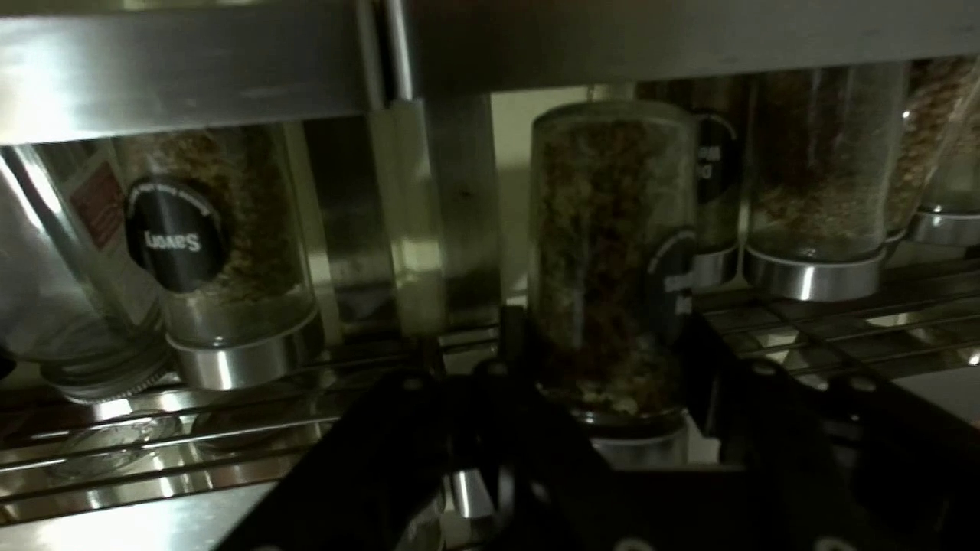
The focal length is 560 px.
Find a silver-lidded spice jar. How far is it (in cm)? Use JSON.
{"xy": [614, 200], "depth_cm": 13.9}
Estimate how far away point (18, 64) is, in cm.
12.0
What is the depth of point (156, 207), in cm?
14.6
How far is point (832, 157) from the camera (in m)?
0.18
